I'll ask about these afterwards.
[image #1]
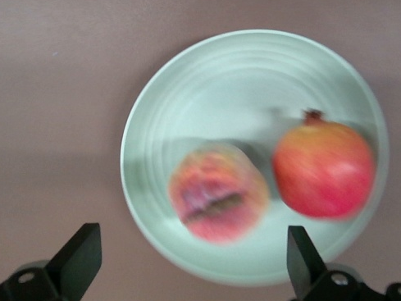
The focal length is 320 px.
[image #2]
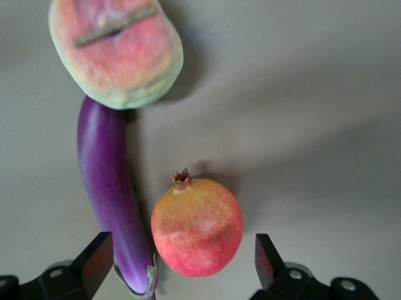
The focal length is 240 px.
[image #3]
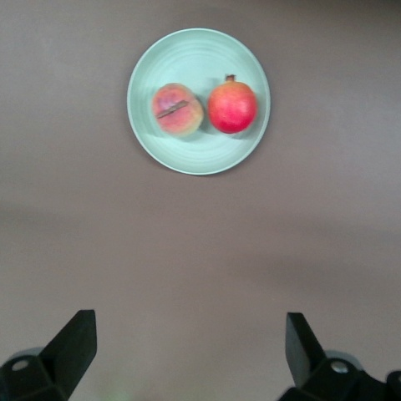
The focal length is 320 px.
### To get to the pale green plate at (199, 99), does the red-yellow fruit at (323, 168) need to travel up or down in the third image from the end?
up

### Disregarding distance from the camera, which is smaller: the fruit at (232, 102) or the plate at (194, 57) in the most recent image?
the fruit

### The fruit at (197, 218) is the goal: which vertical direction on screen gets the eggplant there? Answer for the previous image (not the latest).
down

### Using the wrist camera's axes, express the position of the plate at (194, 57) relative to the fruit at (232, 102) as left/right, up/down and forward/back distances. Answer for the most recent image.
left by 5.8 cm, up by 8.8 cm, forward by 5.1 cm

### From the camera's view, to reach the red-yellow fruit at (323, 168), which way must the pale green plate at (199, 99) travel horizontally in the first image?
right

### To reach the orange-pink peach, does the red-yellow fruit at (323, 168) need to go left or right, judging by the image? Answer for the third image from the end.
left

